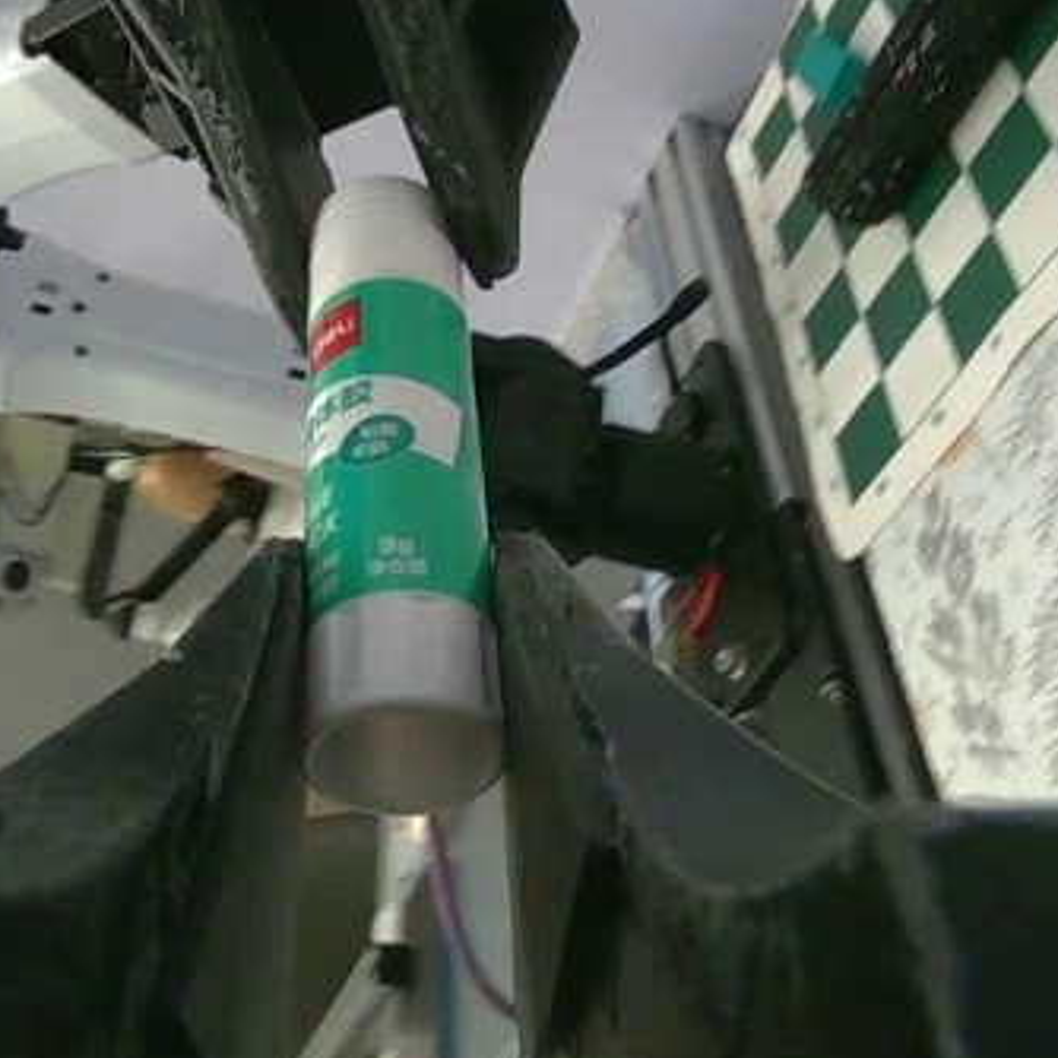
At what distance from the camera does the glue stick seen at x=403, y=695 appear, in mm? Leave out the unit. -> 120
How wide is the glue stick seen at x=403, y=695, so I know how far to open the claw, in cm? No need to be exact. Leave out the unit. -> 2
